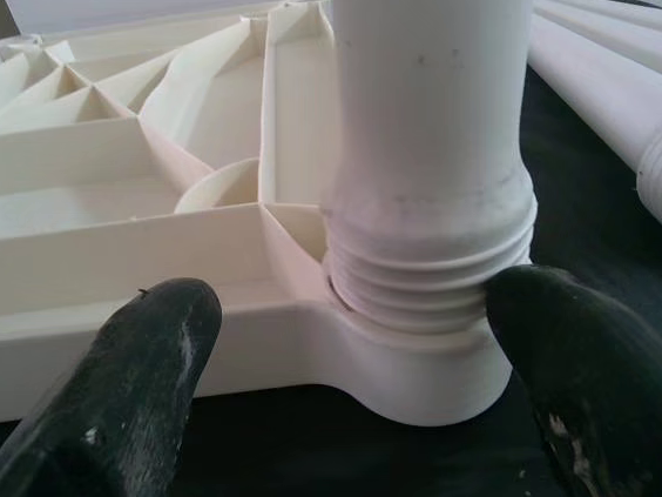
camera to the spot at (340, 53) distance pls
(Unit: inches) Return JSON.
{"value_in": 3.3}
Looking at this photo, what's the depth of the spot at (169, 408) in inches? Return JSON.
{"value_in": 2.6}
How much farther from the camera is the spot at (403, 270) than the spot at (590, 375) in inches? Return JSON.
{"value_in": 1.0}
